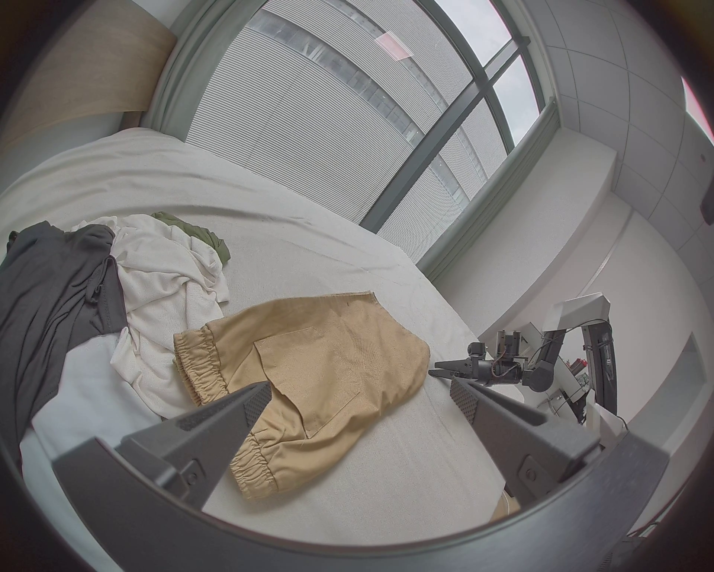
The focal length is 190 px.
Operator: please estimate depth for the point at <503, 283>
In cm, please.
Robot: About 153.6 cm.
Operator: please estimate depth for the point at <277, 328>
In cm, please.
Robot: About 22.4 cm.
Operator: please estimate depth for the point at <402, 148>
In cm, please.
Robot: About 114.3 cm.
